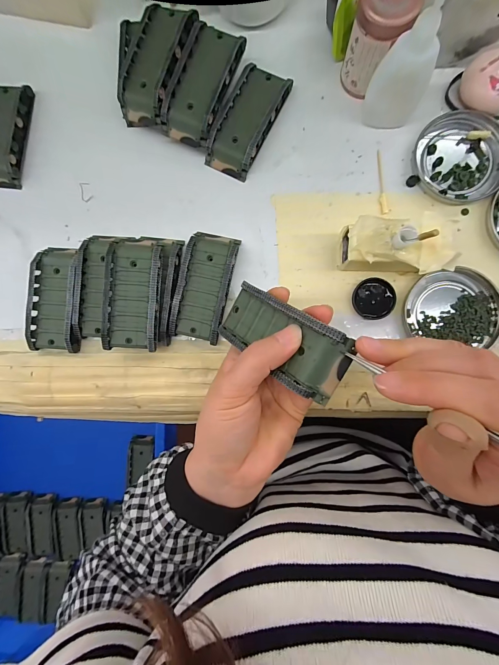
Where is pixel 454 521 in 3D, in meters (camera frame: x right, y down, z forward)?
(0.133, 0.122, 0.193)

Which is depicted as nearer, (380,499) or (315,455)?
(380,499)

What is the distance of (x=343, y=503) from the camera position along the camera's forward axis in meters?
0.215

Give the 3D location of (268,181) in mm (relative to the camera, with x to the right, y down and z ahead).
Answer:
(18, -140, 277)

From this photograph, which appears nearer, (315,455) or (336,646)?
(336,646)

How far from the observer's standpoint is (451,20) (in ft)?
0.811

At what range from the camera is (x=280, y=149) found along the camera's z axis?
0.912ft

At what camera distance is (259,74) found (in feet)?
0.891

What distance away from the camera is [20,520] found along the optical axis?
50.4 cm

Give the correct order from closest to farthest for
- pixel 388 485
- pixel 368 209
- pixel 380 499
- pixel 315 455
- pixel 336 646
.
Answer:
pixel 336 646 → pixel 380 499 → pixel 388 485 → pixel 368 209 → pixel 315 455

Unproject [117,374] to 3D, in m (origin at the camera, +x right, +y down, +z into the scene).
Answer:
(-0.121, 0.039, 0.273)

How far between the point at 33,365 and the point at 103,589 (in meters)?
0.199

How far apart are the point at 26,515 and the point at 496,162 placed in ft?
2.600

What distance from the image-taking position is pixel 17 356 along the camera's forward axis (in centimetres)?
28.6

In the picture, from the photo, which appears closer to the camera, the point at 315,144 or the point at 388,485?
the point at 388,485

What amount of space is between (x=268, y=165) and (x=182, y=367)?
203 mm

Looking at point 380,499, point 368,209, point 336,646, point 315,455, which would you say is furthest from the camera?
point 315,455

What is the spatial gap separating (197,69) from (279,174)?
4.43 inches

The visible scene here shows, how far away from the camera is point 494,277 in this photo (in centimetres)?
26.0

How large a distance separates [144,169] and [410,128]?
0.817 feet

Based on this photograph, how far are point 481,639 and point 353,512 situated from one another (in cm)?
7.8

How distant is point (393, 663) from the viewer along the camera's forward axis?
138mm

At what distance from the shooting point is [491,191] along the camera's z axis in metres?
0.259
